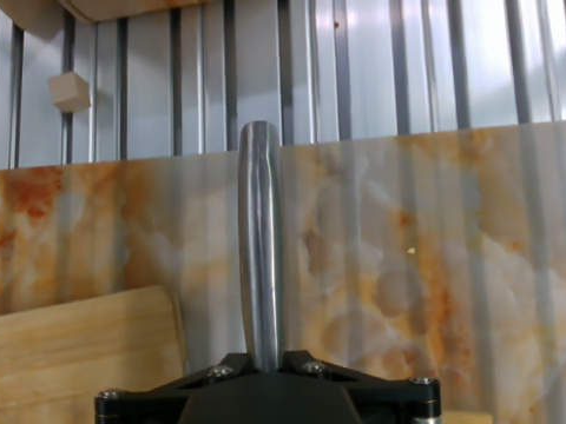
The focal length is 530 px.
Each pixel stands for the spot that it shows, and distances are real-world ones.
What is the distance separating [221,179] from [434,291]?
163 mm

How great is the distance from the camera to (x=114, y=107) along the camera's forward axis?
389 millimetres

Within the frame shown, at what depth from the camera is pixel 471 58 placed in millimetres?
376

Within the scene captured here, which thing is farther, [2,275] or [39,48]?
[39,48]

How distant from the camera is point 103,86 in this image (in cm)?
39.2

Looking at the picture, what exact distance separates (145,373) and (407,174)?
0.711ft

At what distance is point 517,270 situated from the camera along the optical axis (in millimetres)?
350

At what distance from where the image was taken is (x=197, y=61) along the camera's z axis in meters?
0.39

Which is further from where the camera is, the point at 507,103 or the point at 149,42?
the point at 149,42

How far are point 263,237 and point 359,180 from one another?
0.22m

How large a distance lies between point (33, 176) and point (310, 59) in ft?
0.71

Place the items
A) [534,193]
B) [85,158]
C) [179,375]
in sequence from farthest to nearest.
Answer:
[85,158] → [534,193] → [179,375]

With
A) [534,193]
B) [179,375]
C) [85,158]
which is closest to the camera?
[179,375]

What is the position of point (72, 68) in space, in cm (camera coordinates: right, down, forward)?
(-15.7, -10.7, 39.7)

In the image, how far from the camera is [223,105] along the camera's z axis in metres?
0.38

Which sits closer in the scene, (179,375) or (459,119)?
(179,375)

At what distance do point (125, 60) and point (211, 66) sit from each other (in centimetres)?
6.5

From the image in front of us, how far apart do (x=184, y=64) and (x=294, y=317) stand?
19.9 cm

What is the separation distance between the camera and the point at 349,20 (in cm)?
38.7

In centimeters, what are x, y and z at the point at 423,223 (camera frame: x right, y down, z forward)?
(9.4, 0.8, 35.9)

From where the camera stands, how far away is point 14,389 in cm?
34.1

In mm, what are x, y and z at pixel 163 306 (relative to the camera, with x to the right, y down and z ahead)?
(-78, 62, 344)

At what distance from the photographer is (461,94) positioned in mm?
372
